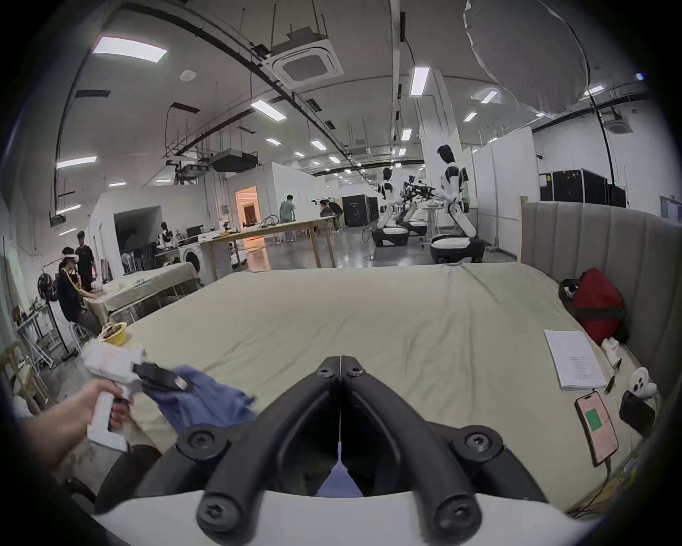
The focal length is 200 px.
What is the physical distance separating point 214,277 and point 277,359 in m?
2.648

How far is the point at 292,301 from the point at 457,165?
241.6 centimetres

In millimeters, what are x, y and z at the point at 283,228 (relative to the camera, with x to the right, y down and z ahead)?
(-607, -477, 2032)

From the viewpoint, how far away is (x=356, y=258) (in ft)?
11.292

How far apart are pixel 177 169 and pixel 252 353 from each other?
844.1 cm

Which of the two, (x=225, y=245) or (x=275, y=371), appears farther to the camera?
(x=225, y=245)

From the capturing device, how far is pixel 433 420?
250mm

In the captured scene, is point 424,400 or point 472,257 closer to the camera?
point 424,400

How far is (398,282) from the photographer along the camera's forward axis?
86.6 centimetres

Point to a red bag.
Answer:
(596, 303)

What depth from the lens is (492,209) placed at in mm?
2658

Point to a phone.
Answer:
[596, 422]

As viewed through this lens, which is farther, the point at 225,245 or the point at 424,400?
the point at 225,245

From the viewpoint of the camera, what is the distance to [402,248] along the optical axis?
3.609 metres

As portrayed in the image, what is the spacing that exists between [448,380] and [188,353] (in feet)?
2.323

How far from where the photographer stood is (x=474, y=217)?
3484mm

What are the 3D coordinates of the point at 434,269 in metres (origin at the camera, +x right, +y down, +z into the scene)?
(0.485, -0.022, 0.981)

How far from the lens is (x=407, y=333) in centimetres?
50.4

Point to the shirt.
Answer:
[198,403]

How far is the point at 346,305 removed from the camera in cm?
72.1
